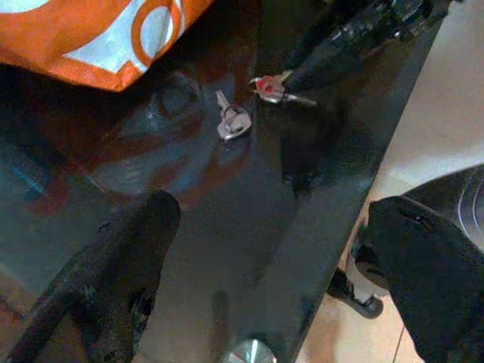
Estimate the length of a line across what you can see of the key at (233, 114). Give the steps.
Real span ~ 2.3 cm
Edge pixels: (221, 115), (248, 114)
Span in the image = sqrt((248 - 221)**2 + (115 - 114)**2) = 27 px
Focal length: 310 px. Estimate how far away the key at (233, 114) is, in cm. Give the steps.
Distance = focal length * real span / span in the image = 310 * 2.3 / 27 = 26.4 cm
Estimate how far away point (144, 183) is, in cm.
24.5
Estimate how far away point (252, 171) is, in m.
0.244
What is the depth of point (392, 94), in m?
0.267
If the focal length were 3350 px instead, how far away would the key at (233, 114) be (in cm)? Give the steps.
Distance = focal length * real span / span in the image = 3350 * 2.3 / 27 = 285.4 cm
